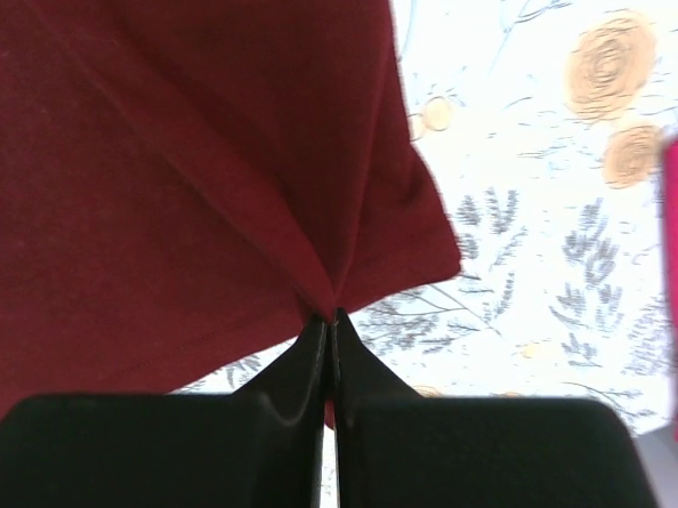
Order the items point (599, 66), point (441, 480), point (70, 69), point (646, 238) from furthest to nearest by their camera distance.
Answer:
point (646, 238) → point (599, 66) → point (70, 69) → point (441, 480)

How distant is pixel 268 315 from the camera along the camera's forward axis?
0.191m

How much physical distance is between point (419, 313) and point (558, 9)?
0.130 metres

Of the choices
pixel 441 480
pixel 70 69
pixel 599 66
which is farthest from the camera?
pixel 599 66

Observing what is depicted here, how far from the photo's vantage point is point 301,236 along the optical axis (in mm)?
164

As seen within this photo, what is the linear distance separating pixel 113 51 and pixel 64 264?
0.267ft

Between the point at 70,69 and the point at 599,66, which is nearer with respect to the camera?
the point at 70,69

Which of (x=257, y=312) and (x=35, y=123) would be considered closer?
(x=35, y=123)

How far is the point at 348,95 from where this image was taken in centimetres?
14.5

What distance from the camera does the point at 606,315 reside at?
22.9cm

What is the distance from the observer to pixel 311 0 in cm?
13.4

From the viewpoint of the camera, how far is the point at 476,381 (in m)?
0.238

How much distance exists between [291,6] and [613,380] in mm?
257

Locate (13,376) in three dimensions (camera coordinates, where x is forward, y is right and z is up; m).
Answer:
(0.188, -0.140, -0.052)

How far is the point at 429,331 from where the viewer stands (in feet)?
0.706

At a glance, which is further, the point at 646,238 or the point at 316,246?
the point at 646,238

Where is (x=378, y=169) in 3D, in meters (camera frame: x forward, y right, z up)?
(0.164, 0.014, 0.031)

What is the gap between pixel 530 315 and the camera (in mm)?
220

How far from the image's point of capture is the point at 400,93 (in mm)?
155

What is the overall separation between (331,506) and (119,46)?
138 mm

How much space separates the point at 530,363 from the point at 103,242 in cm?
21.2

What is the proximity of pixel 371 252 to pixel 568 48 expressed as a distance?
10.1 centimetres

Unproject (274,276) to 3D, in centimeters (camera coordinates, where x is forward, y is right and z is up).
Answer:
(18.1, -2.6, -0.9)
